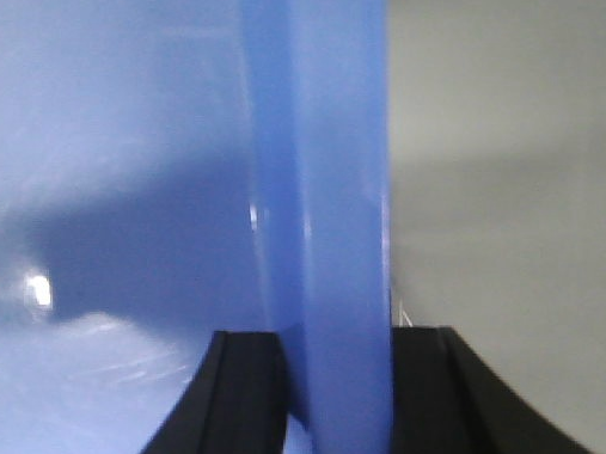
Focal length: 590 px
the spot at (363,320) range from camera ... 9.3 cm
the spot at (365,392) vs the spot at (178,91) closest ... The spot at (365,392)
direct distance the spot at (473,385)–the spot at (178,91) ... 7.9 cm
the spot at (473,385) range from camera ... 8.8 cm
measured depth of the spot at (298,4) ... 8.3 cm
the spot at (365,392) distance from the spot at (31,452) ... 8.7 cm
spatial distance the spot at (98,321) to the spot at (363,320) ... 6.5 cm
